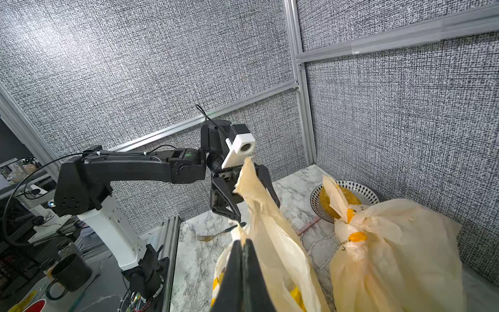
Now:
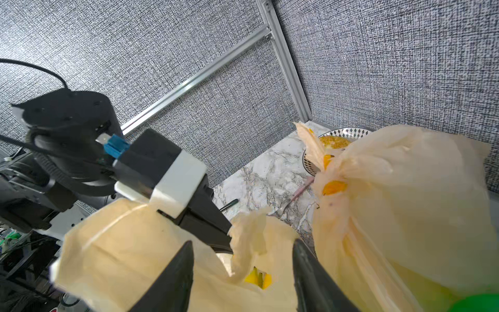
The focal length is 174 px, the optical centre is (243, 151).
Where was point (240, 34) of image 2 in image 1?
[273, 81]
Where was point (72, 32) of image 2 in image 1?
[136, 45]
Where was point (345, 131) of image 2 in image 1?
[347, 183]
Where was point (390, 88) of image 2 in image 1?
[391, 161]
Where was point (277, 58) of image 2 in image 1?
[298, 107]
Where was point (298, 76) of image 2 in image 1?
[312, 125]
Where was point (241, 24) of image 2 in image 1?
[275, 74]
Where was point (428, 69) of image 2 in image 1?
[423, 157]
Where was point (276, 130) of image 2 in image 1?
[284, 165]
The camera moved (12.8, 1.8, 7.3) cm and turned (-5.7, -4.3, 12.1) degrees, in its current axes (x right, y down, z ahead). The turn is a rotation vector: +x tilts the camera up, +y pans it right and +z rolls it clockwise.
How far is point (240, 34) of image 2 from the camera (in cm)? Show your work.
Same point in image 1: (273, 81)
Lens distortion: small, but non-square pixels can throw off triangulation
Estimated depth: about 66.2 cm
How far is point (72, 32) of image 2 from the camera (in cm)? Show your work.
Same point in image 1: (136, 45)
Lens distortion: small, but non-square pixels can throw off triangulation
Estimated depth: about 54.2 cm
